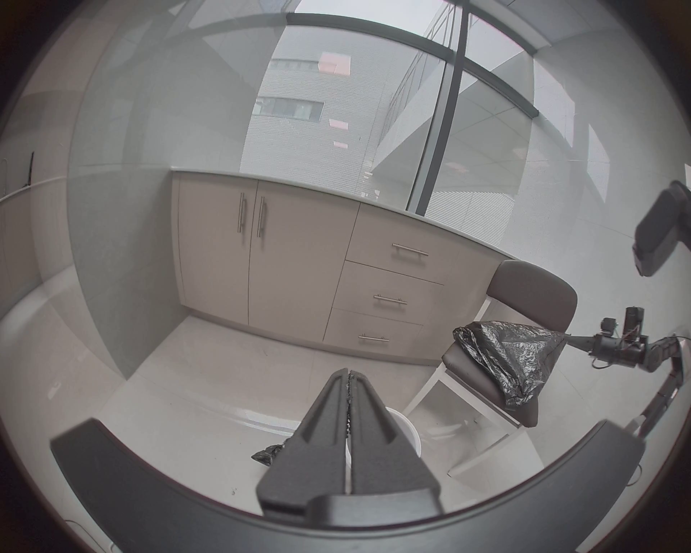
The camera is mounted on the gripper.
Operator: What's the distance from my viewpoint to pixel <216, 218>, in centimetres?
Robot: Depth: 62.5 centimetres.
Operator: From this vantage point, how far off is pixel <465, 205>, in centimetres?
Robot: 106.7 centimetres, roughly.
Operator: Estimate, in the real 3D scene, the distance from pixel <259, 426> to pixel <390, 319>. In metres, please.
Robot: roughly 0.701 metres
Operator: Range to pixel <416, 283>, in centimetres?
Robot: 75.0 centimetres.
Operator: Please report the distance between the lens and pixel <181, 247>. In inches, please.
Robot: 26.2 inches, roughly.
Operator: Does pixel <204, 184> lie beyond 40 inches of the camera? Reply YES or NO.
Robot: NO.
